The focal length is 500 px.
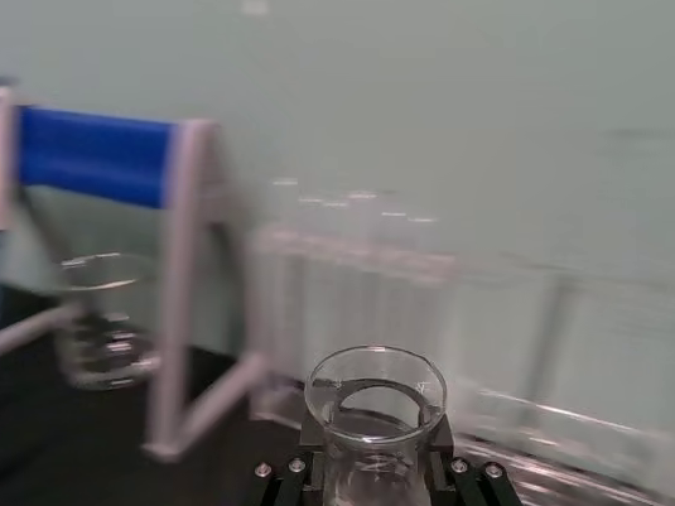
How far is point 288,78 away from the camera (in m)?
0.432

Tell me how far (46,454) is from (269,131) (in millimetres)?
338

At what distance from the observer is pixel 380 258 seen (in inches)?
15.25

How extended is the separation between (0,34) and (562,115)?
59.5cm

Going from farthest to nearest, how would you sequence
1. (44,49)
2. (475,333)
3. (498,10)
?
(44,49) > (475,333) > (498,10)

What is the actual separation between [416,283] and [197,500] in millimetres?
238

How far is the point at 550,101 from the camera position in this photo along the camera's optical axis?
34.7 centimetres

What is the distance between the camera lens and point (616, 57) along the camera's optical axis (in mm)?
322

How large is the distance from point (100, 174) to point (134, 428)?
0.229 meters

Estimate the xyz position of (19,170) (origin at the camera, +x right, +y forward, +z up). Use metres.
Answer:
(-0.294, 0.467, 0.076)

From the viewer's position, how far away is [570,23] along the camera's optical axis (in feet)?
1.076

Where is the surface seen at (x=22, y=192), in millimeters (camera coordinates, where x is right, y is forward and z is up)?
(-322, 515, 62)

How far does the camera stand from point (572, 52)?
1.090 ft

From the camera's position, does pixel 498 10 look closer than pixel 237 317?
Yes

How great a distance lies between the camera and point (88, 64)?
0.527 meters

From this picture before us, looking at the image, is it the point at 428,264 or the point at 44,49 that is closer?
the point at 428,264

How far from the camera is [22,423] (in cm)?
45.2

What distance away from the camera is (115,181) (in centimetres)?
42.0

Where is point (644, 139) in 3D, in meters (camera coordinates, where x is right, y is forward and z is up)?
(0.206, 0.329, 0.077)

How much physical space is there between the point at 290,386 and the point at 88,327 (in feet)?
0.696

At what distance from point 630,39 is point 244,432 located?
1.411 ft

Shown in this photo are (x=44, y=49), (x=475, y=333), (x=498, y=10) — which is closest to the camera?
(x=498, y=10)
